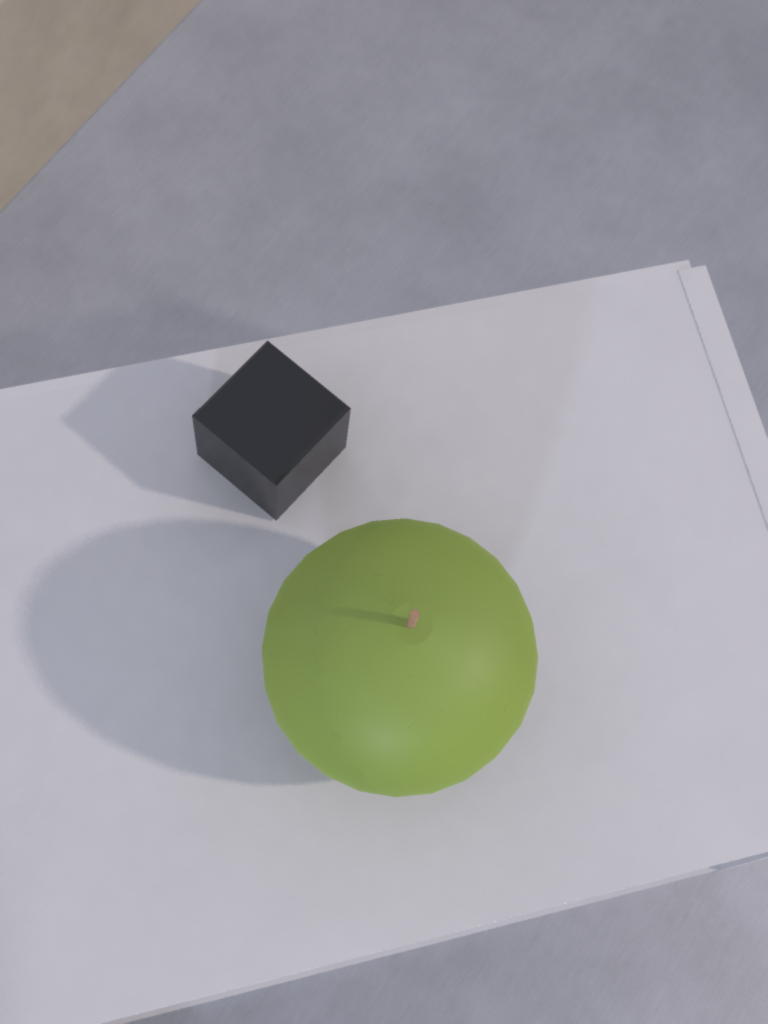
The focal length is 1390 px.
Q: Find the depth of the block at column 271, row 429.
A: 42.4 cm.
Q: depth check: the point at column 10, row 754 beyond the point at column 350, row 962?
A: No.
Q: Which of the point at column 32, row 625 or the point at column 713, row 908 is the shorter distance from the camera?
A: The point at column 32, row 625.
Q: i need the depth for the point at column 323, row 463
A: 45.0 cm.
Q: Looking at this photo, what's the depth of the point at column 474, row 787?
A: 42.7 cm.
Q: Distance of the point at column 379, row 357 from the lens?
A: 47.3 cm.
